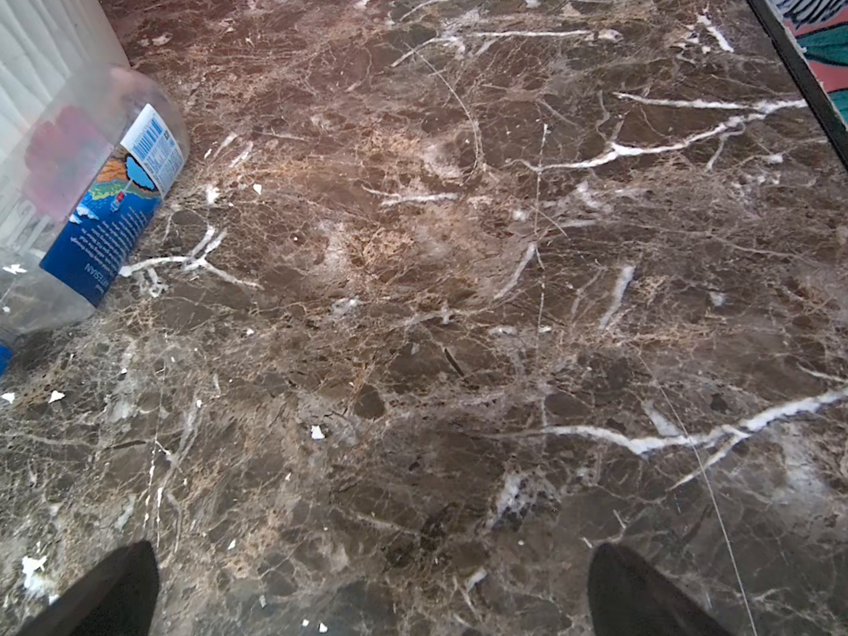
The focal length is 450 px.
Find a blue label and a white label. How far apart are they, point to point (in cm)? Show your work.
Blue label: pixel (109, 218), depth ≈ 24.7 cm
White label: pixel (149, 143), depth ≈ 25.9 cm
Offset in the image plane ≈ 4.6 cm
Depth offset = 25.9 - 24.7 = 1.2 cm
Distance = √(offset in the image plane² + depth offset²) = √(4.6² + 1.2²) = 4.8 cm
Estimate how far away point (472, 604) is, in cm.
19.5
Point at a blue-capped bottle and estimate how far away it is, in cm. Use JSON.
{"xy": [38, 243], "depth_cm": 22.1}
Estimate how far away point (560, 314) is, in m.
0.245
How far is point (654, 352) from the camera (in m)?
0.232
